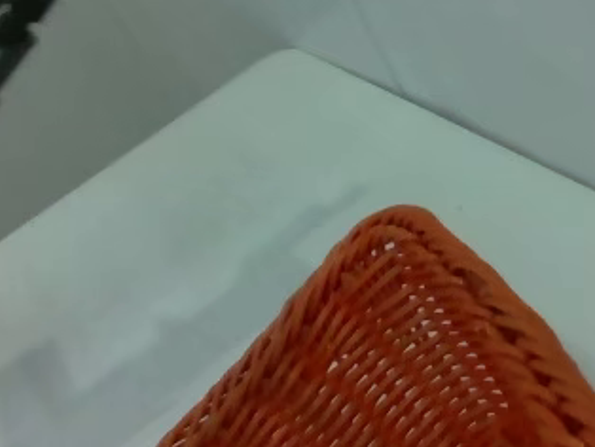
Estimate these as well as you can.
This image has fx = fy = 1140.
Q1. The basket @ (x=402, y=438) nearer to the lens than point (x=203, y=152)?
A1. Yes

